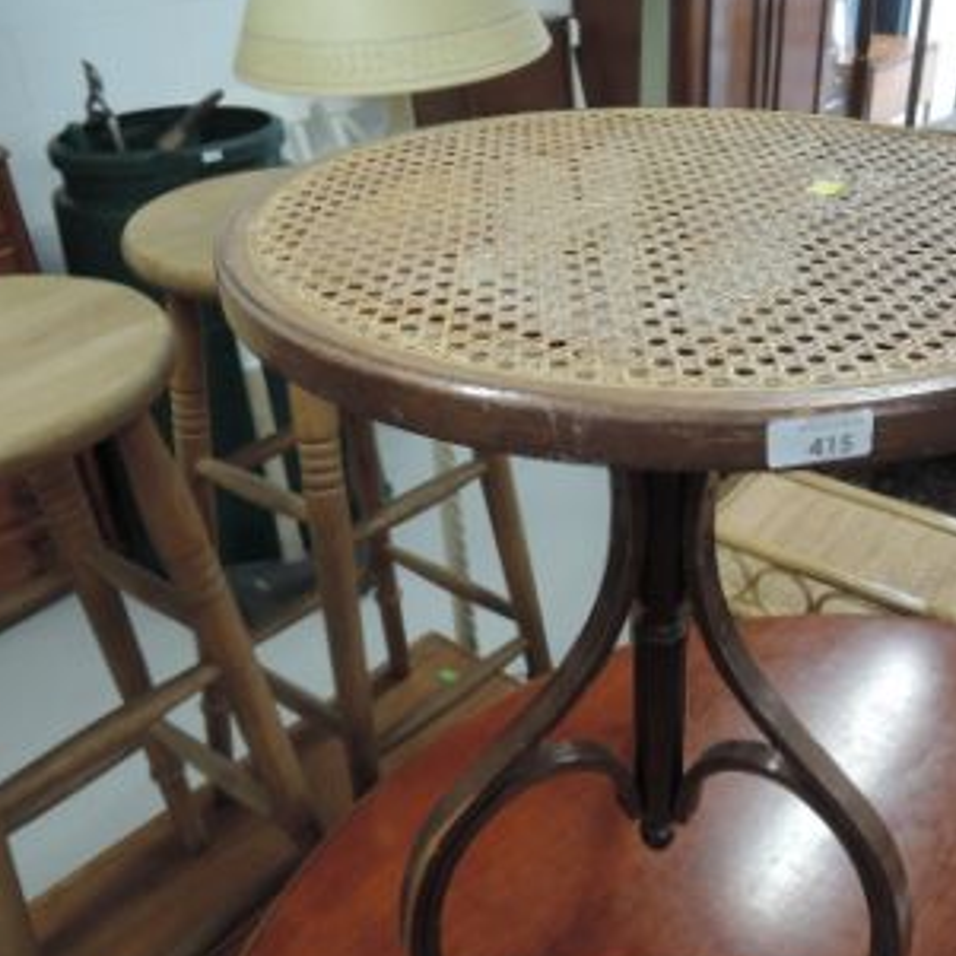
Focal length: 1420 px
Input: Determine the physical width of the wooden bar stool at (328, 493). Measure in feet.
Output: 1.1 feet
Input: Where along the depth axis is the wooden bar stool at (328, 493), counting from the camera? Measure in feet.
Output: 5.2 feet
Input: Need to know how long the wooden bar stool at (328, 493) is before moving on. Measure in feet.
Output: 2.2 feet
